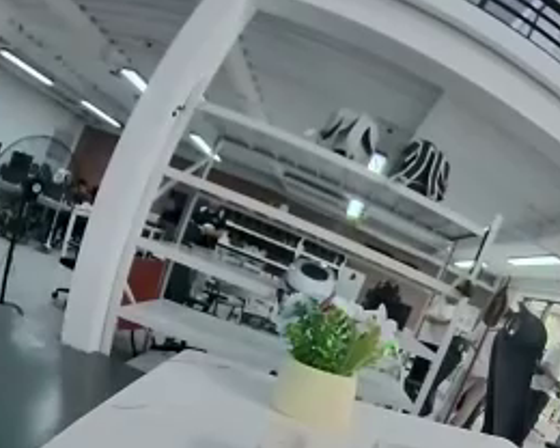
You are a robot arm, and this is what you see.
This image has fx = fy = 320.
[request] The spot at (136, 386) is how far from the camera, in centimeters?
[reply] 38.3 centimeters or so.
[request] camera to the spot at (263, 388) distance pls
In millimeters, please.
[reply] The spot at (263, 388) sits about 481 millimeters away.
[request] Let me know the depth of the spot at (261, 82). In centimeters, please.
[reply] Depth: 380.7 centimeters.
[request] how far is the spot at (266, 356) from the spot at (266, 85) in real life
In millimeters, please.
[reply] It's about 2930 millimeters.
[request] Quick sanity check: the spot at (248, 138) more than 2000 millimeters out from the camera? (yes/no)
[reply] Yes.
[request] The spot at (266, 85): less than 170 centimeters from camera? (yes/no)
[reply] No.
